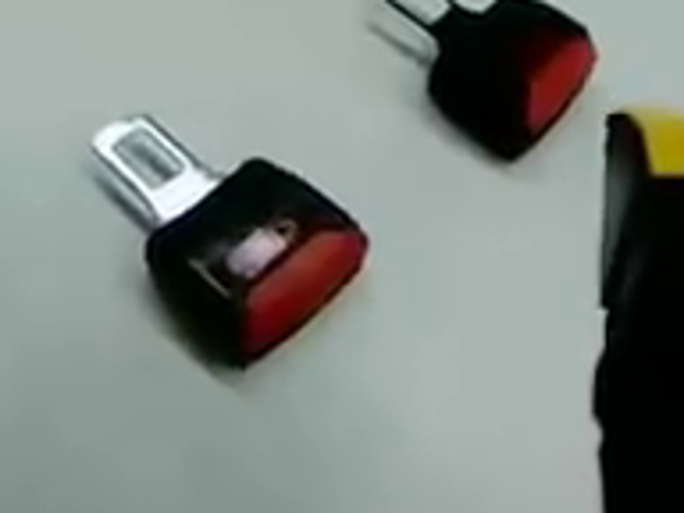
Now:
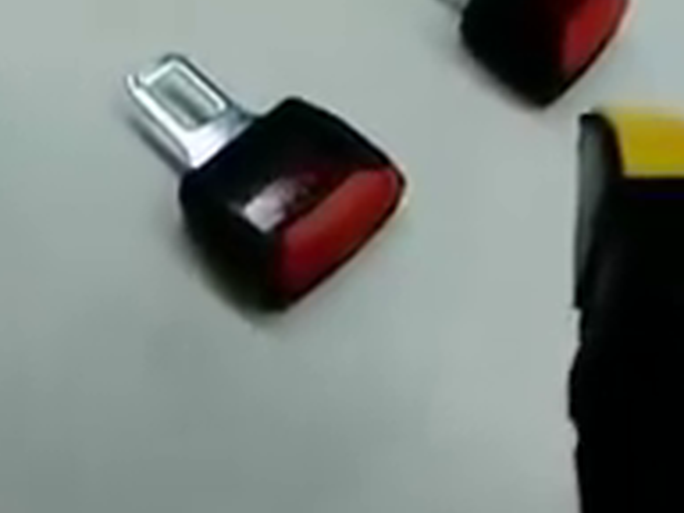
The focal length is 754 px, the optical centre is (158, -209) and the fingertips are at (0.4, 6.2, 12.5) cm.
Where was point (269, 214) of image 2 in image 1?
[235, 272]
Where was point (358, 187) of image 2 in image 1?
[322, 247]
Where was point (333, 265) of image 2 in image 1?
[297, 323]
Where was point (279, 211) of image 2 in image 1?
[245, 270]
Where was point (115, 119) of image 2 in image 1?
[83, 177]
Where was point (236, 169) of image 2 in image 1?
[202, 227]
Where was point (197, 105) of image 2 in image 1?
[163, 163]
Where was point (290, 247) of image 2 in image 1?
[255, 305]
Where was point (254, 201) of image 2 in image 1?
[220, 259]
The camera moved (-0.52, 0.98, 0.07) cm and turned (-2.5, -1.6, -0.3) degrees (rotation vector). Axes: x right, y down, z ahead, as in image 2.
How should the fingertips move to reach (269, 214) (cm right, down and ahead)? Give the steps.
In image 1: (235, 272)
Lens distortion: too large to triangulate
Depth ≈ 16.6 cm
Right of the camera ≈ 2.8 cm
Down from the camera ≈ 10.6 cm
From the fingertips = (right, down, depth) − fingertips = (2.8, 10.6, 16.6) − (0.4, 6.2, 12.5) = (2.4, 4.4, 4.1) cm
Between the fingers? no
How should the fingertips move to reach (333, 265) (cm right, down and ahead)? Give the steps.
In image 1: (297, 323)
Lens distortion: too large to triangulate
Depth ≈ 16.6 cm
Right of the camera ≈ 4.6 cm
Down from the camera ≈ 12.5 cm
From the fingertips = (right, down, depth) − fingertips = (4.6, 12.5, 16.6) − (0.4, 6.2, 12.5) = (4.2, 6.3, 4.1) cm
Between the fingers? no
